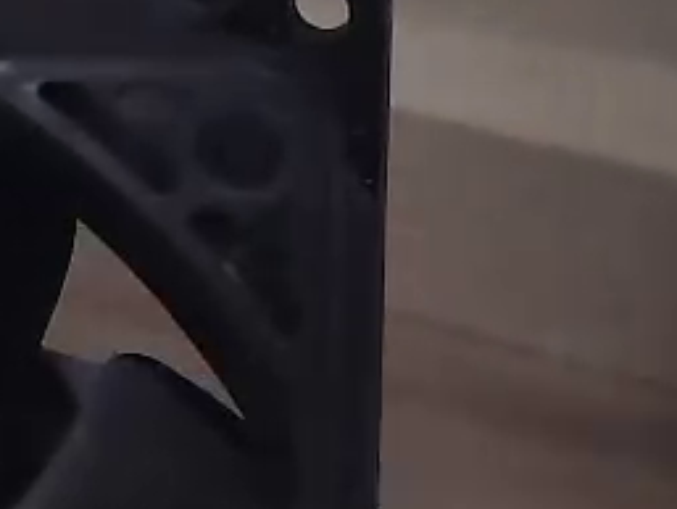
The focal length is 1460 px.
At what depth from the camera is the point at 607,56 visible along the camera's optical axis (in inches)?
9.79

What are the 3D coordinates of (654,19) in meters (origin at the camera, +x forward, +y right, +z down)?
(0.245, 0.055, -0.041)

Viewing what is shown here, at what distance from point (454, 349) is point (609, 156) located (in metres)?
0.046

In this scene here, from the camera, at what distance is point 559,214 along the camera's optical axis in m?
0.259

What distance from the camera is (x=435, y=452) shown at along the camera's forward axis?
22.8 cm

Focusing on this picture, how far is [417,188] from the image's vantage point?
265 mm

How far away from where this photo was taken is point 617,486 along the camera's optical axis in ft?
0.731

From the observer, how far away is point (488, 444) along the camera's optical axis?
9.18 inches

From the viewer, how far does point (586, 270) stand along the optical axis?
260 mm

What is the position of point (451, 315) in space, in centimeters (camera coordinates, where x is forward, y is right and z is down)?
(26.9, 2.1, 1.1)

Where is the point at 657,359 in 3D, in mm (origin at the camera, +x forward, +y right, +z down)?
(260, 58, 19)

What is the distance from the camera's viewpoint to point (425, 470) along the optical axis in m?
0.221

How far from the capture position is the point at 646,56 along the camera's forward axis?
247mm
